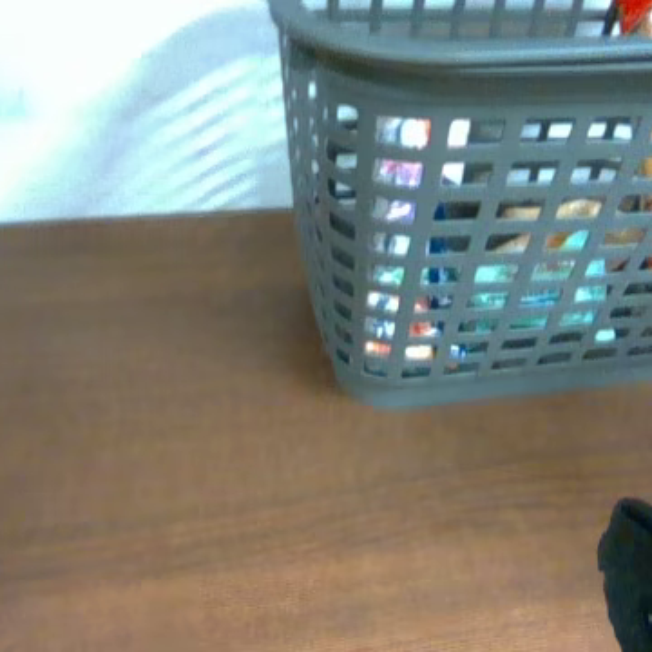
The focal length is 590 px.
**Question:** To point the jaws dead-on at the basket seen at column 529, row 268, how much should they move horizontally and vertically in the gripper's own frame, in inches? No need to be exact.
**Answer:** 5 inches right, 2 inches down.

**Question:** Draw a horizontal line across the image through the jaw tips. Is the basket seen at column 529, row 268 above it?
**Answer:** Yes.

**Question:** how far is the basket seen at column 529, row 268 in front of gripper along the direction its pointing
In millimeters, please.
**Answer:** Around 261 millimeters.

